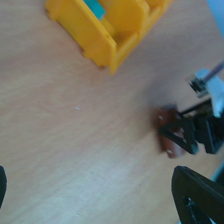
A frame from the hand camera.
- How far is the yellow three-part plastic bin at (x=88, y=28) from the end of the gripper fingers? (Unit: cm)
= 25.4
